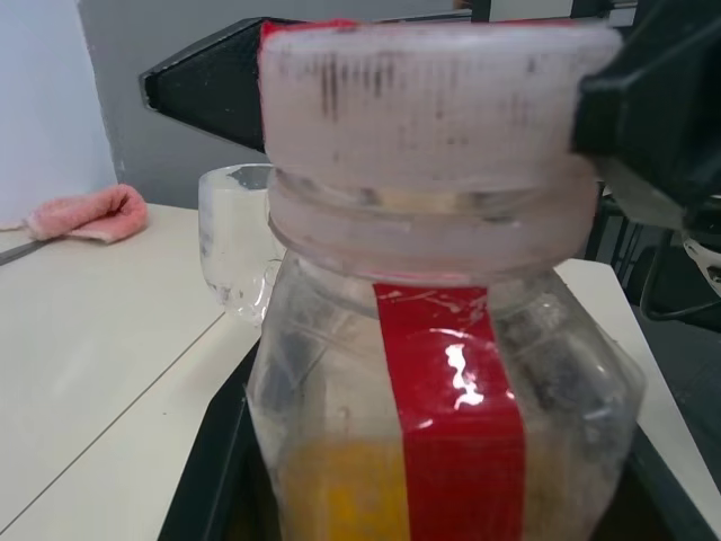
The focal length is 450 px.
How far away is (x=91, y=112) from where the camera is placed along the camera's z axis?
689 millimetres

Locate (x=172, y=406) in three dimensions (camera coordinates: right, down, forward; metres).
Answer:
(-0.127, 0.092, 0.300)

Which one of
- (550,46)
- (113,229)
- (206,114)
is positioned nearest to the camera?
(550,46)

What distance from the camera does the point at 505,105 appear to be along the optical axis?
50mm

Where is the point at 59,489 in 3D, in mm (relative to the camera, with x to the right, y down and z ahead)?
(-168, 122, 244)

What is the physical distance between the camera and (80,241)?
544 millimetres

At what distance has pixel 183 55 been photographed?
78 mm

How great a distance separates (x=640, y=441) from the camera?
0.066 m

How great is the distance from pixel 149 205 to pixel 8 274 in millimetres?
231

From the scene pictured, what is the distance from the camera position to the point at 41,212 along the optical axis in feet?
1.761

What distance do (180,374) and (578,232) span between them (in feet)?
1.053

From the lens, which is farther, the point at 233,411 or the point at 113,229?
the point at 113,229

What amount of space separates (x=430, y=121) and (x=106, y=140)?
32.08 inches

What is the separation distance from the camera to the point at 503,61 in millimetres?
48

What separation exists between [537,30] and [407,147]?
19 mm

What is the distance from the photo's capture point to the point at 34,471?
0.832ft

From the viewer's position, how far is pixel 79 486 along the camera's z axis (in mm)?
245

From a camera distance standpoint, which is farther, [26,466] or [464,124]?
[26,466]

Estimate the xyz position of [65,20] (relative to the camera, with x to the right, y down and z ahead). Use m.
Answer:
(-0.422, -0.362, 0.627)

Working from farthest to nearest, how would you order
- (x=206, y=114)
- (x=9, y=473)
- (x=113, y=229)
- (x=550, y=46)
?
(x=113, y=229), (x=9, y=473), (x=206, y=114), (x=550, y=46)

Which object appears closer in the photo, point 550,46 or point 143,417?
point 550,46

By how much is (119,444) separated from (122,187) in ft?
1.405

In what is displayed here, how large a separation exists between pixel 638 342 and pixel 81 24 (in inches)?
32.58
